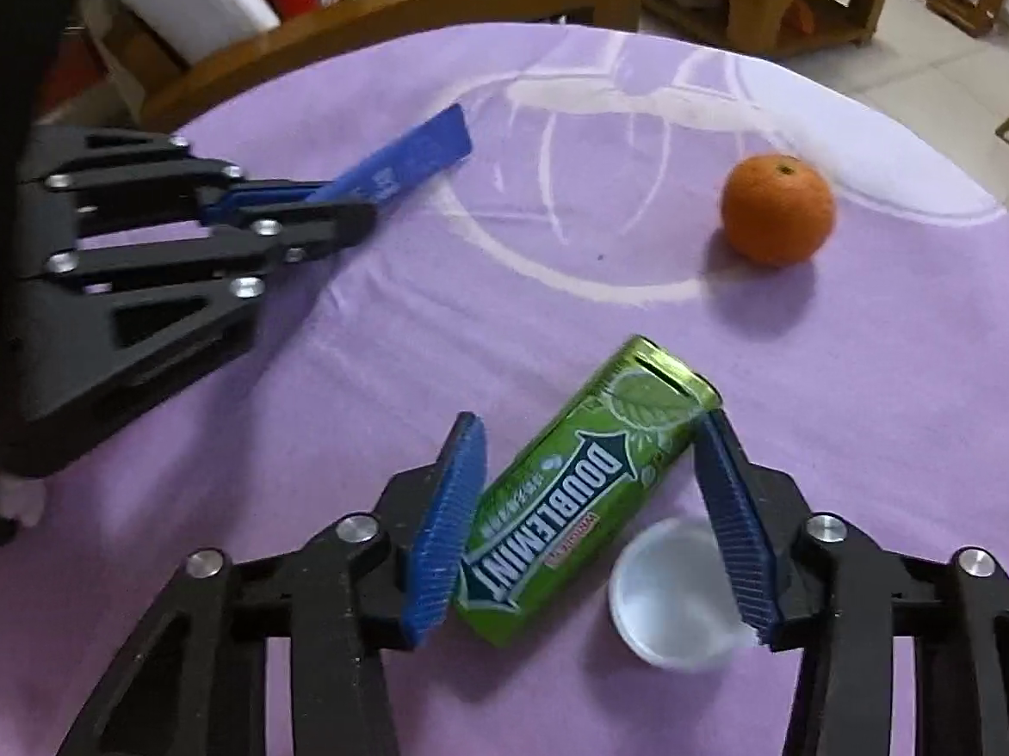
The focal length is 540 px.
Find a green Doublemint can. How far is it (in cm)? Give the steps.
Location: (580, 483)
Edges: (526, 445), (619, 534)
Span in the image = sqrt((619 - 526)**2 + (534 - 445)**2) = 129 px
Physical span ~ 2.9 cm
Depth = focal length * physical span / span in the image = 540 * 2.9 / 129 = 12.1 cm
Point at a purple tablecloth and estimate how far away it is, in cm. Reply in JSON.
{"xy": [925, 414], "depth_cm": 13.8}
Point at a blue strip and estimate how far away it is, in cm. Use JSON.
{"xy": [417, 155], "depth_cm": 17.8}
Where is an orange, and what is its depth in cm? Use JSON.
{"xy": [778, 211], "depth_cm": 15.0}
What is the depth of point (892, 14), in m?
1.948
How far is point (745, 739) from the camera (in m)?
0.092
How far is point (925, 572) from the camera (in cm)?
6.6
